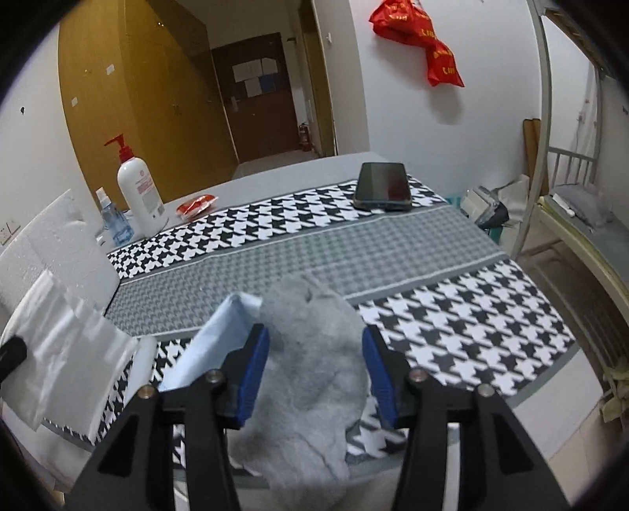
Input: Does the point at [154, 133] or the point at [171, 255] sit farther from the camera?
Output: The point at [154, 133].
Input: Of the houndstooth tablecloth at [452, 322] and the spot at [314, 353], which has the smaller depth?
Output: The spot at [314, 353].
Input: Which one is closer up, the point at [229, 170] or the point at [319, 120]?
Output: The point at [319, 120].
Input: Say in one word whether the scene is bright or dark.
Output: Bright
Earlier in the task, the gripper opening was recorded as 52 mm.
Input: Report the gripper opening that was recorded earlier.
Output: The gripper opening was recorded as 52 mm.
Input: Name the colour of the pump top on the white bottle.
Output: The pump top is red.
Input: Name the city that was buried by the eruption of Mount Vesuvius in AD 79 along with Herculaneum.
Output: The city was Pompeii.
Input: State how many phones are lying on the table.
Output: There is one phone on the table.
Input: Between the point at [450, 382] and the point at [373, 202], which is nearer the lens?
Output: The point at [450, 382].
